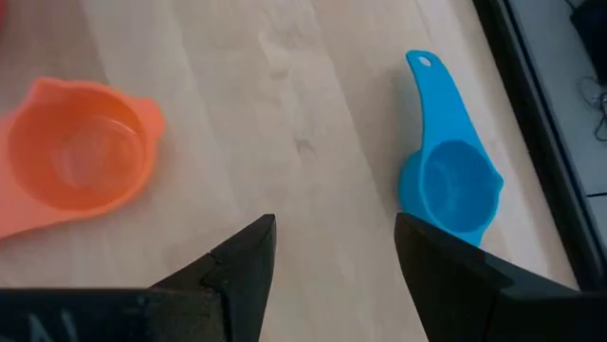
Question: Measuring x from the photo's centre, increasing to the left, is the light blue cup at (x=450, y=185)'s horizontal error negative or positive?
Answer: Negative

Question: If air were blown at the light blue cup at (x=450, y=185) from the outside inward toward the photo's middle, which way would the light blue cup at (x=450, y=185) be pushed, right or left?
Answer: Left

